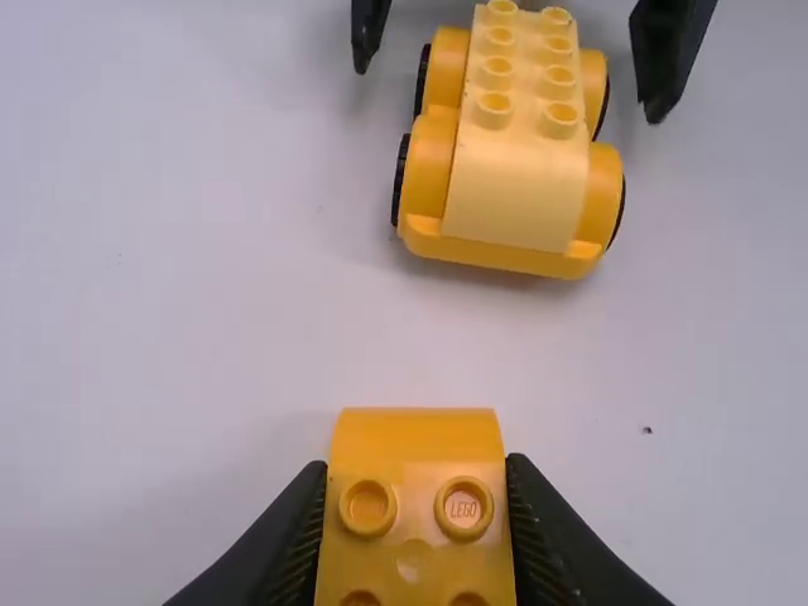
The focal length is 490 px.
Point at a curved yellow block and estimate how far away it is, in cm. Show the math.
Position in the image: (417, 533)
Edge pixels: (326, 507), (506, 507)
Size in pixels = 506 - 326 = 180 px
Physical size ≈ 3.0 cm
Depth = focal length · physical size / size in pixels = 490 · 3.0 / 180 = 8.2 cm
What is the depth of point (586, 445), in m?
0.116
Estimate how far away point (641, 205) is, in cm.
16.4
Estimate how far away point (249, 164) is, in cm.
15.9
